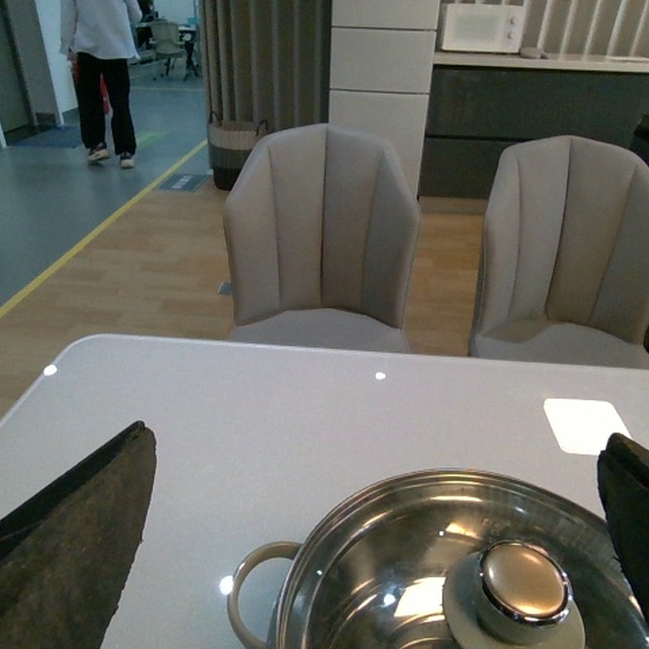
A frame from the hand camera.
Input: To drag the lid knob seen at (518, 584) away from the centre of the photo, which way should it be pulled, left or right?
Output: right
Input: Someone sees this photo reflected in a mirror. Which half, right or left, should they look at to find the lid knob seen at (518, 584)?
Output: left
